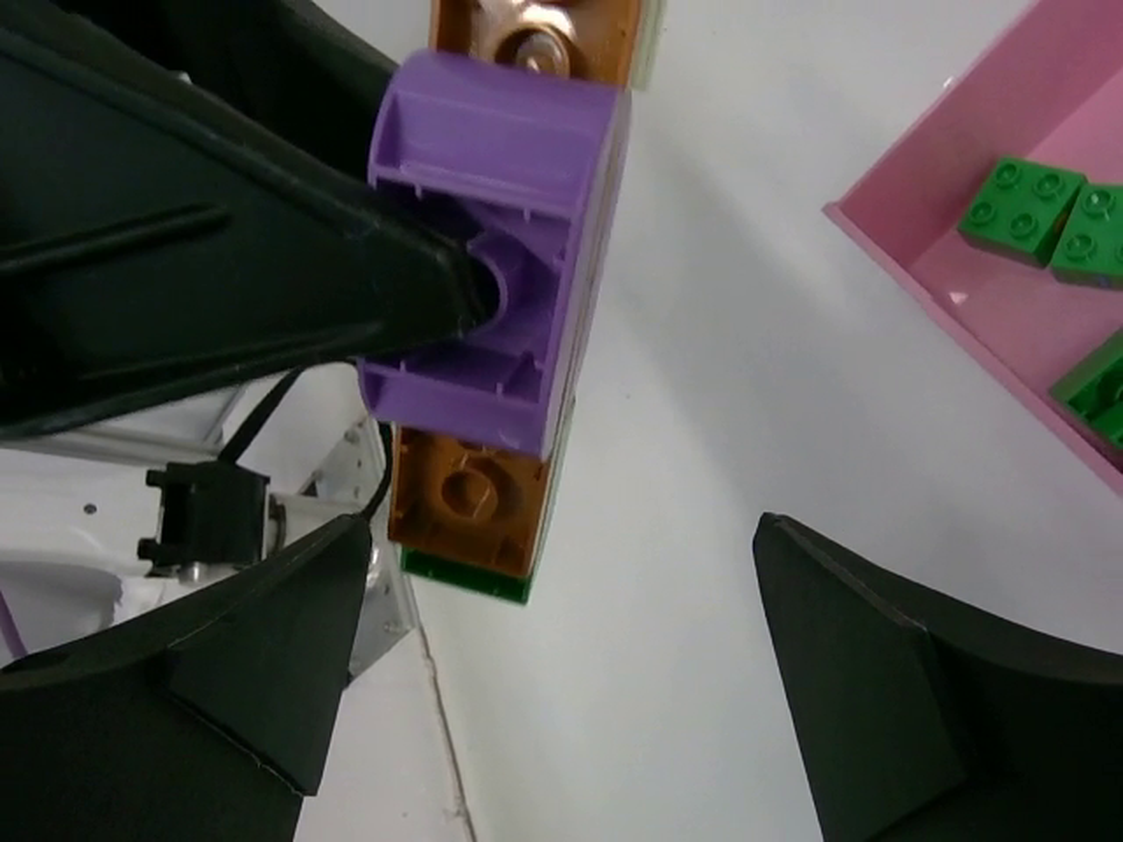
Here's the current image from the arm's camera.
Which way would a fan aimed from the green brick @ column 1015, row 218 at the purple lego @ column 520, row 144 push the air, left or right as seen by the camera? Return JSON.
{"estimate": "left"}
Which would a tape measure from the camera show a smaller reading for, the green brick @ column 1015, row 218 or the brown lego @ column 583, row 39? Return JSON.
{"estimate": "the brown lego"}
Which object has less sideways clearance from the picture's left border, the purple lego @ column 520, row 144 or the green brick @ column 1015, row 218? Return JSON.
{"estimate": "the purple lego"}
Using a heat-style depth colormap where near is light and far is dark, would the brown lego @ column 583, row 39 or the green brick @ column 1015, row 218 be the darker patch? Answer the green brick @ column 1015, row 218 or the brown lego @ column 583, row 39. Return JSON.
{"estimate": "the green brick"}
